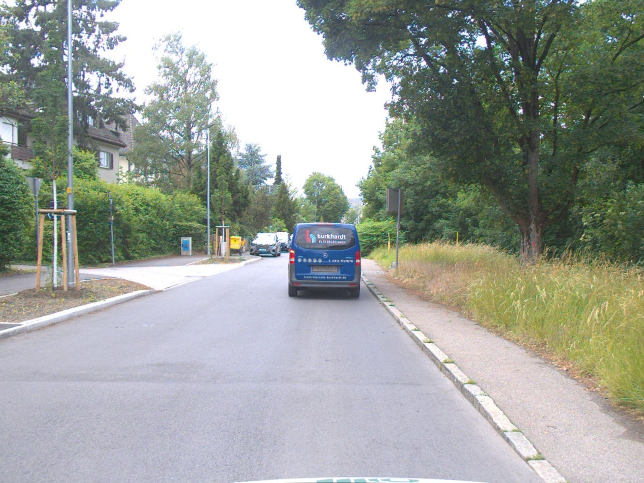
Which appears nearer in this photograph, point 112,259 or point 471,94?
point 471,94

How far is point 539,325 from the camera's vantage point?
9230 millimetres

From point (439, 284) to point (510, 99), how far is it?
19.9 ft

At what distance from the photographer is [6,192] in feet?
66.4

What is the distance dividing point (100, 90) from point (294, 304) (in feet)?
111

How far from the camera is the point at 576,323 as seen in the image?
27.1 feet

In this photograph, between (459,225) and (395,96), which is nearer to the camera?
(395,96)

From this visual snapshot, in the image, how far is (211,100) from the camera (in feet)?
168

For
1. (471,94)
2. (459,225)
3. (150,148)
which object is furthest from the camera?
(150,148)

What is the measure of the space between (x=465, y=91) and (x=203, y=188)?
29.6 meters

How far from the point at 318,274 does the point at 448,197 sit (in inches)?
1371

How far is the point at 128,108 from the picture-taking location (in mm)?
46909

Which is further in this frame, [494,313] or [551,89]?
[551,89]

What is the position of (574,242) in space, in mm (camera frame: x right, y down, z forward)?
(12560, 59, 32102)

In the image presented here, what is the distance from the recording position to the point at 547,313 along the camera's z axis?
9.56 m

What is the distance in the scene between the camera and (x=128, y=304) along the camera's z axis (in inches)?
564

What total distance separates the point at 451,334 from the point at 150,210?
28.2m

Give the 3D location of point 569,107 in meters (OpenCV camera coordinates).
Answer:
(8.53, -4.38, 22.18)

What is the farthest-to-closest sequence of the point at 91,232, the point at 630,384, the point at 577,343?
the point at 91,232
the point at 577,343
the point at 630,384

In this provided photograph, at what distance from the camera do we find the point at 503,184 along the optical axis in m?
20.5

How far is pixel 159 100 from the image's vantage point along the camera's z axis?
5341 cm

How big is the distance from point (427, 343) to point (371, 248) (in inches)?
1526

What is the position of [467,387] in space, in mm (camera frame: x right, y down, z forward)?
(1457, 1394, 6477)
